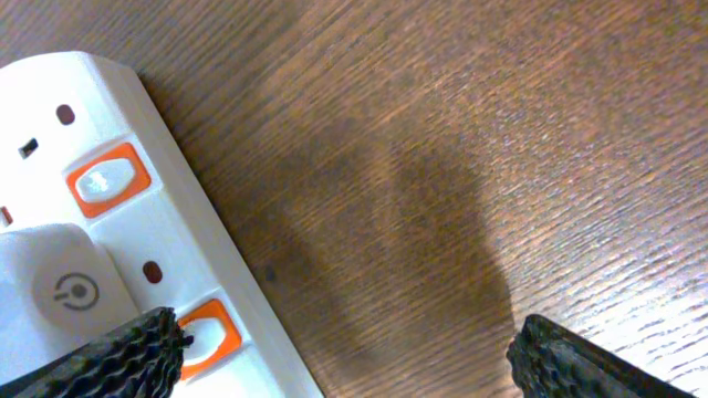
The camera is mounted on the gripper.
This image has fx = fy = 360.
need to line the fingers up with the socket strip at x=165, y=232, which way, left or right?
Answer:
Easy: left.
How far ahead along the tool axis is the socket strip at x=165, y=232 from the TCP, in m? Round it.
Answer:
0.02 metres or so.
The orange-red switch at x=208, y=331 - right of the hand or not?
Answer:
No
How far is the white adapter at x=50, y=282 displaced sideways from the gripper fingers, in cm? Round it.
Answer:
7 centimetres left or so.
